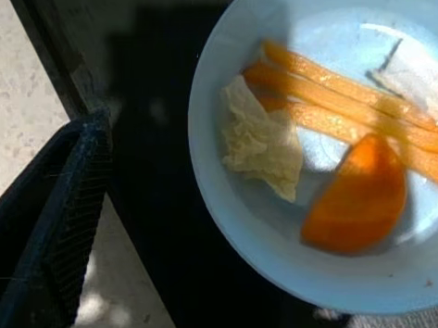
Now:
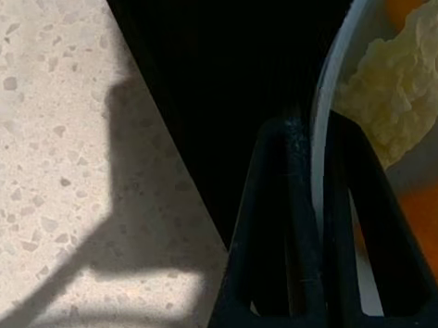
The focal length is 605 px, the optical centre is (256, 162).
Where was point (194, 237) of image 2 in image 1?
[121, 275]
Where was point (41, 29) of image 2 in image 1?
[8, 127]
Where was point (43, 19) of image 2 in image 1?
[10, 121]
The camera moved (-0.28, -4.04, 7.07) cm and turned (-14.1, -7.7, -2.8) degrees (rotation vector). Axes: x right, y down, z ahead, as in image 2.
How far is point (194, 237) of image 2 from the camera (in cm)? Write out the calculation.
Same point in image 1: (121, 275)
Lens distortion: small
Corrected for the turn = (121, 275) rotated by (14.1, 7.7, 2.8) degrees = (204, 119)
Parallax in y = 119 - 237 = -118 px
Pixels from centre = 119 - 162 = -43 px
Depth = (focal length * move down - pixels from centre * move ahead) / parallax = (605 * (-4.04) - (-43) * 7.07) / (-118) = (-2444.2 - (-304.01)) / (-118) = -2140.19 / (-118) = 18.1 cm
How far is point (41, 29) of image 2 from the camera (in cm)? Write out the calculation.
Same point in image 1: (8, 127)
Lens distortion: small
Corrected for the turn = (8, 127) rotated by (14.1, 7.7, 2.8) degrees = (95, -33)
Parallax in y = -33 - 29 = -62 px
Pixels from centre = -33 - 162 = -195 px
Depth = (focal length * move down - pixels from centre * move ahead) / parallax = (605 * (-4.04) - (-195) * 7.07) / (-62) = (-2444.2 - (-1378.65)) / (-62) = -1065.55 / (-62) = 17.2 cm
